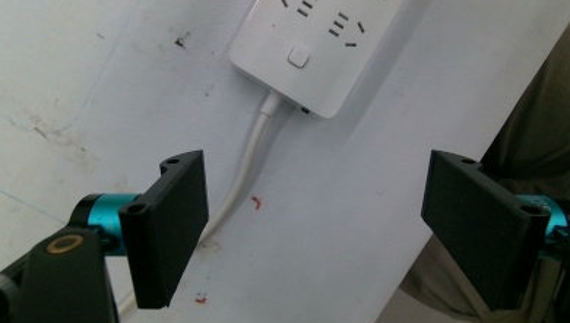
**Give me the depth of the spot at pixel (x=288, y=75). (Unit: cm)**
approximately 22 cm

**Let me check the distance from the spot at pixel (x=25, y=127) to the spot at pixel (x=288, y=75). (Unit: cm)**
approximately 20 cm

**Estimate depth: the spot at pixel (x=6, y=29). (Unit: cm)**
approximately 23 cm

